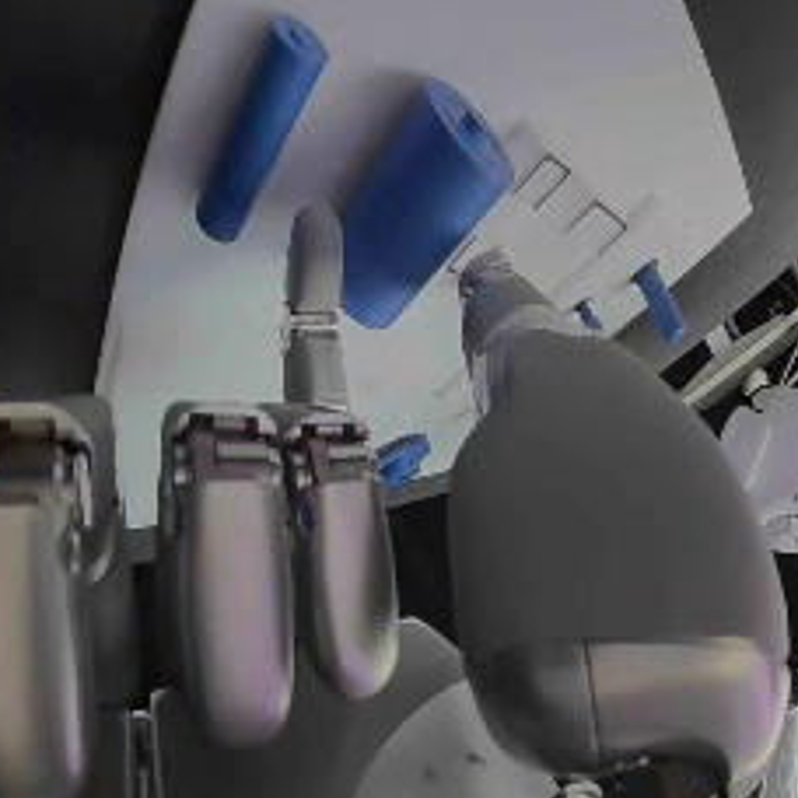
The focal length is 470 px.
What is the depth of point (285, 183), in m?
0.134
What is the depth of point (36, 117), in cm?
8.7
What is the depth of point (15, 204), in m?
0.100
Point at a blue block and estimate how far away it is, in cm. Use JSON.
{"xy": [418, 194], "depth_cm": 12.1}
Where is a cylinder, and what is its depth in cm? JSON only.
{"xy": [260, 124], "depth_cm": 9.9}
